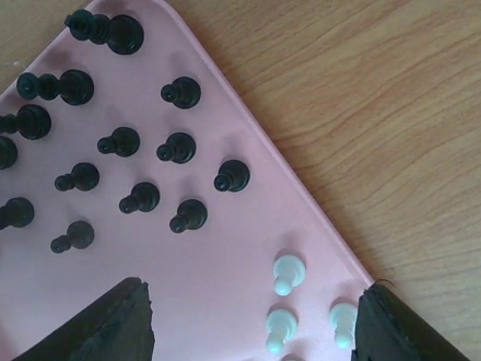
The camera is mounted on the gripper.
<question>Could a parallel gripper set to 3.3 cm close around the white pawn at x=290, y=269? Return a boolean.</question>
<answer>True</answer>
